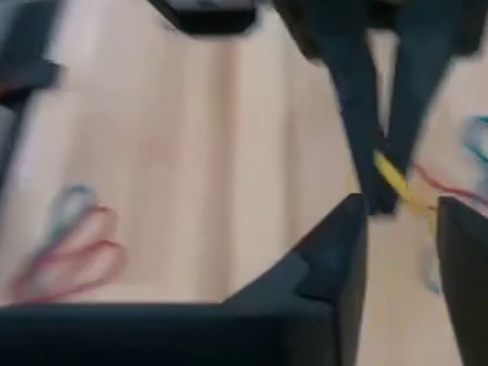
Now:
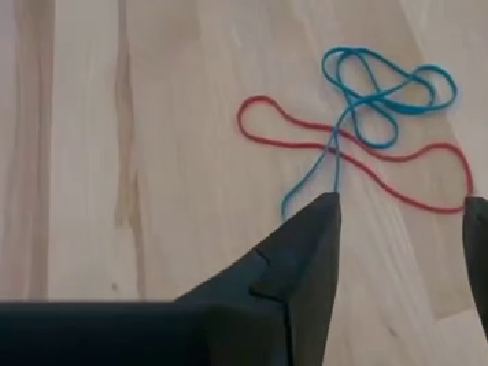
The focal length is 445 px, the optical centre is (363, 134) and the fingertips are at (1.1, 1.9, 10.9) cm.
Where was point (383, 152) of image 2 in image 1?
out of view
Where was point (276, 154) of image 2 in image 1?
[419, 215]
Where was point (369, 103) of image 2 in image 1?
out of view
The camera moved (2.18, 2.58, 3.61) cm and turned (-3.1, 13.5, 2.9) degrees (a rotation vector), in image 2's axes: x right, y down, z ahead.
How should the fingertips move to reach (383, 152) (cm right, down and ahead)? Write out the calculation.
Same point in image 1: out of view, so can't triangulate
Estimated depth ≈ 26.6 cm
Right of the camera = (x - centre x) · depth / focal length = (383 - 363) · 26.6 / 445 = 1.2 cm
Down from the camera = (y - centre y) · depth / focal length = (152 - 134) · 26.6 / 445 = 1.1 cm
From the fingertips = (right, down, depth) - fingertips = (1.2, 1.1, 26.6) - (1.1, 1.9, 10.9) = (0.1, -0.8, 15.7) cm
If I closed now, would that point be between the fingertips? no
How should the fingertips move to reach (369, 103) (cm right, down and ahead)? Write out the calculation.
Same point in image 1: out of view, so can't triangulate
Estimated depth ≈ 28.0 cm
Right of the camera = (x - centre x) · depth / focal length = (369 - 363) · 28.0 / 445 = 0.4 cm
Down from the camera = (y - centre y) · depth / focal length = (103 - 134) · 28.0 / 445 = -2.0 cm
From the fingertips = (right, down, depth) - fingertips = (0.4, -2.0, 28.0) - (1.1, 1.9, 10.9) = (-0.7, -3.9, 17.1) cm
If I closed now, would that point be between the fingertips? no
